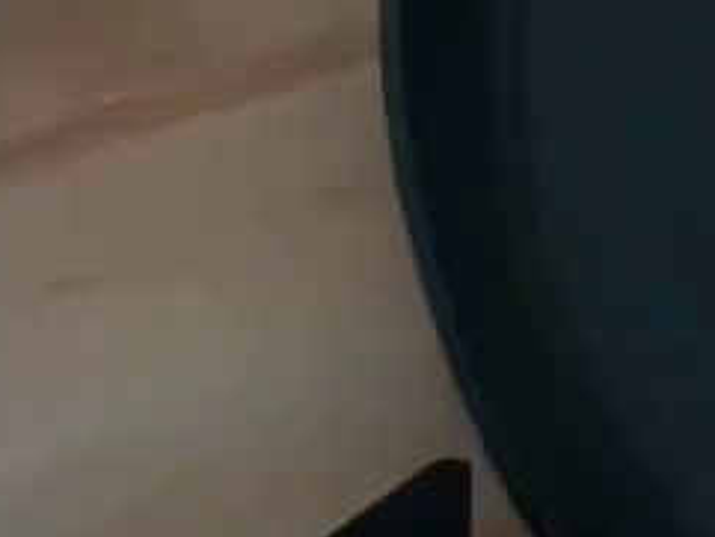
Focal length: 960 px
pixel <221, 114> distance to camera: 14.9 centimetres
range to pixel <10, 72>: 15.2 centimetres
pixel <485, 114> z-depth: 13.3 centimetres
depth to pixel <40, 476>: 13.9 centimetres
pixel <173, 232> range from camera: 14.5 centimetres
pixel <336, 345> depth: 13.9 centimetres
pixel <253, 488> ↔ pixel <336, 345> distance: 2.3 centimetres
